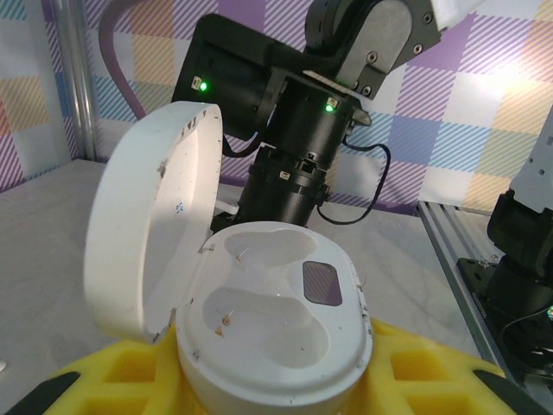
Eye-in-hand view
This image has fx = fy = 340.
Point (15, 171) and point (308, 116): which of them is farther from the lens?
A) point (15, 171) B) point (308, 116)

A

What distance separates point (199, 389) from the camera?
A) 10cm B) 6cm

B

Going by depth from the camera, is point (244, 59) the nearer one relative to point (33, 51)?
A) No B) Yes

B

Checking: how far is point (234, 351) from my camera right now?
A) 6cm B) 10cm

A

i need the depth for point (136, 183)
A) 7cm B) 23cm C) 12cm D) 3cm

A

